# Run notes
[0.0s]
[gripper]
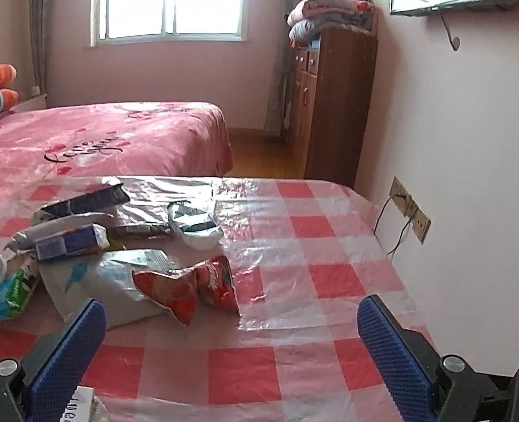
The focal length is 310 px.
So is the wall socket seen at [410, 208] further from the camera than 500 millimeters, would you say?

yes

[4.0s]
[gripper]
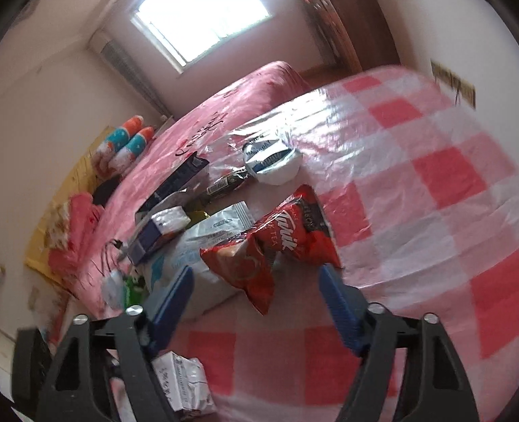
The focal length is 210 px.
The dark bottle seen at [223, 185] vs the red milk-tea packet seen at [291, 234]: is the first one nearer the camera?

no

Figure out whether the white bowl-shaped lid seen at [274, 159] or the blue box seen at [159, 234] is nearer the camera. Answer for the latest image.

Pretty sure it's the blue box.

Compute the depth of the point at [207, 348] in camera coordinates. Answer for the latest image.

Roughly 146 millimeters from the viewpoint.

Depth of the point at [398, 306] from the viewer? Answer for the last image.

Estimated at 94 millimeters.

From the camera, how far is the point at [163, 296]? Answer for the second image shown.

Around 81 millimeters.

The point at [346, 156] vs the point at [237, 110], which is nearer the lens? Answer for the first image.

The point at [346, 156] is in front.

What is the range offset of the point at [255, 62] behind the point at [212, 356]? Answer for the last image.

Roughly 1843 millimeters farther from the camera.

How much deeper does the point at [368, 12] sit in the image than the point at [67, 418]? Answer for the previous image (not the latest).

The point at [368, 12] sits 1165 millimeters further back.

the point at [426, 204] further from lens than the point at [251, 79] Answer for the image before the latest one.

no

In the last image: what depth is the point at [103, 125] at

The depth is 1906 millimeters.

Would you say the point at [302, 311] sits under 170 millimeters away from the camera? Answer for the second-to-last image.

no

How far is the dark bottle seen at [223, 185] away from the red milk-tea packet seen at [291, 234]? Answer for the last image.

I'd say 138 millimeters.

